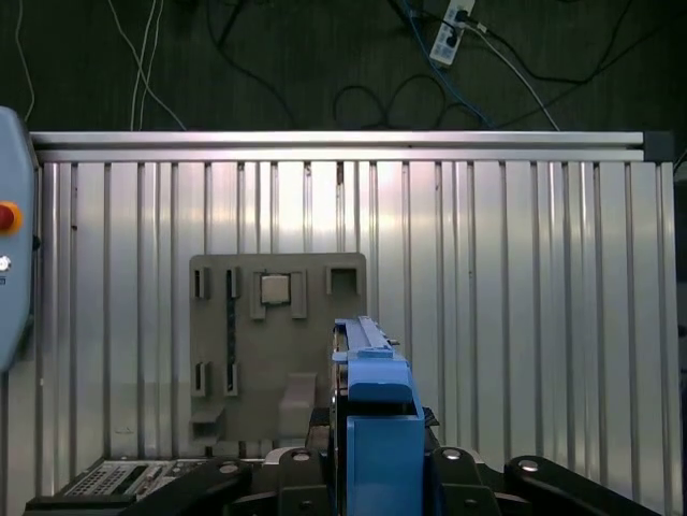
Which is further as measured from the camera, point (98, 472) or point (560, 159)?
point (560, 159)

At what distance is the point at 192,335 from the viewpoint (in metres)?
0.50

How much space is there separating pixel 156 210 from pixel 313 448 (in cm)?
46.4

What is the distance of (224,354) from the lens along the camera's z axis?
1.626 feet

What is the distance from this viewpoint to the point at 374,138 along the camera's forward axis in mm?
518

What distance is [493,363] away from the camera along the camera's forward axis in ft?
1.70

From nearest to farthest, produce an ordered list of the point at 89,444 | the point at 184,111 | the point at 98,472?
the point at 98,472, the point at 89,444, the point at 184,111

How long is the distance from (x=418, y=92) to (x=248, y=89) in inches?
21.50

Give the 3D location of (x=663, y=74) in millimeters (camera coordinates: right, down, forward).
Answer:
(1086, -632, 1417)

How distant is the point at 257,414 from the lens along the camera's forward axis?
1.640 feet

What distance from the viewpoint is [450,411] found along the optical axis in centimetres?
51.3

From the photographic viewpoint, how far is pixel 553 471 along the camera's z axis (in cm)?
10.7

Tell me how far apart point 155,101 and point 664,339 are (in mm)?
1431

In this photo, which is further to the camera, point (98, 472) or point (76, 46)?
point (76, 46)

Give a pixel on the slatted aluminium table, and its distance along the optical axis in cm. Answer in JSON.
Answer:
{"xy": [538, 324], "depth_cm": 52.1}

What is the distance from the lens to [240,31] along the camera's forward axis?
4.462 feet

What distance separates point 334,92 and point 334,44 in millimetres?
159

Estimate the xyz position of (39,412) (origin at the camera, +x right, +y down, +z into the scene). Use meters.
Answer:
(-0.360, 0.178, 0.502)

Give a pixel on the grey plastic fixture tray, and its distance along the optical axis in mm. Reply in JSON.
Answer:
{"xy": [253, 355], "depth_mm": 501}
